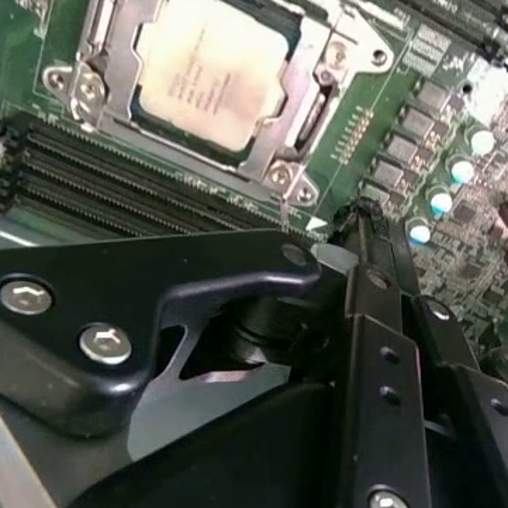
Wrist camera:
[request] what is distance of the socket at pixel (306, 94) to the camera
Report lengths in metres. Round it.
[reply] about 0.19 m
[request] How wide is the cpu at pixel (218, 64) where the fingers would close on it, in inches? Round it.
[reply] about 2 in
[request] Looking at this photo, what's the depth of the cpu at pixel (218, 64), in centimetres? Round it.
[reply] about 18 cm
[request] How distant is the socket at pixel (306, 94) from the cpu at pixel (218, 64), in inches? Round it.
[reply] about 1 in
